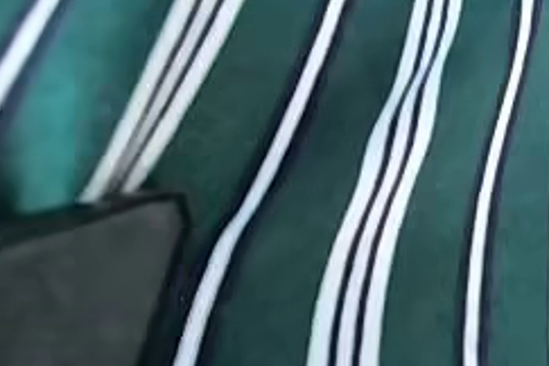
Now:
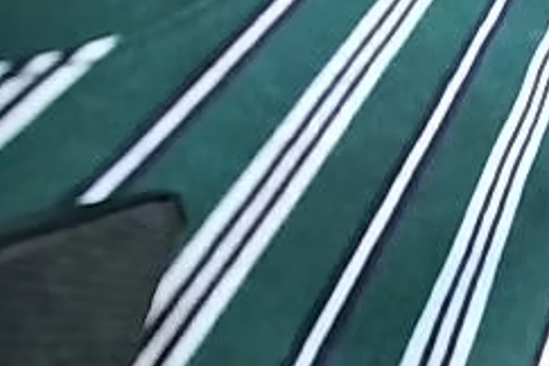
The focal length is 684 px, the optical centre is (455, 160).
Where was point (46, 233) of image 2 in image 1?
on the gripper
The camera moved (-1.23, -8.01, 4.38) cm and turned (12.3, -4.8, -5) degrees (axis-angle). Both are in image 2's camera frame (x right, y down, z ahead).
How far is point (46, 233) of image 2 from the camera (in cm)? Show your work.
In image 1: it moves with the camera, so can't triangulate
Depth: about 6.7 cm
